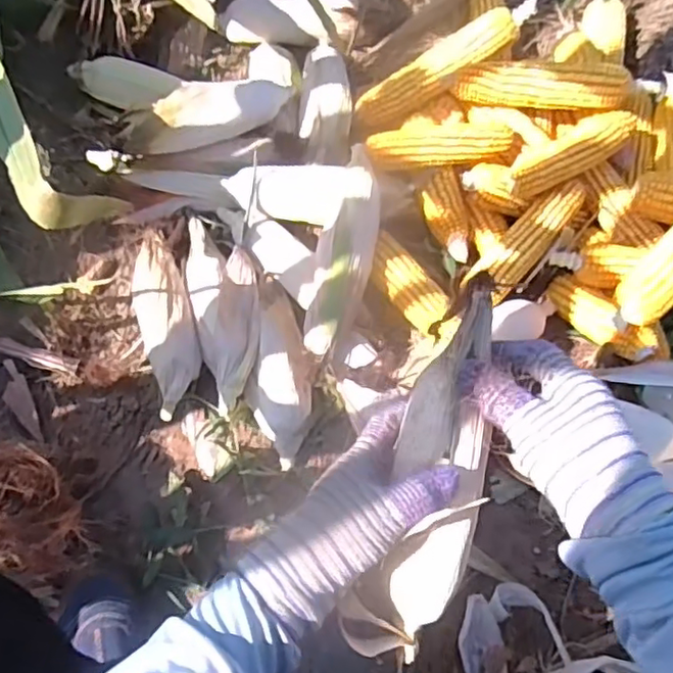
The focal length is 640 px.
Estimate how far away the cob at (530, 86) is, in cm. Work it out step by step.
Opposite edges: (455, 83), (632, 93)
Physical span ≈ 21.2 cm
Apparent span = √((632 - 455)² + (93 - 83)²) = 177 px
Distance = focal length × physical span / apparent span = 640 × 21.2 / 177 = 76.7 cm
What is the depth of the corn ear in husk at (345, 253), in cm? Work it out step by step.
Opposite edges: (363, 150), (322, 360)
Physical span ≈ 24.5 cm
Apparent span = √((363 - 322)² + (360 - 150)²) = 214 px
Distance = focal length × physical span / apparent span = 640 × 24.5 / 214 = 73.3 cm
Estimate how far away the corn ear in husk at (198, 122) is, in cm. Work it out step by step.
Opposite edges: (126, 133), (293, 90)
Physical span ≈ 21.8 cm
Apparent span = √((293 - 126)² + (133 - 90)²) = 172 px
Distance = focal length × physical span / apparent span = 640 × 21.8 / 172 = 81.1 cm
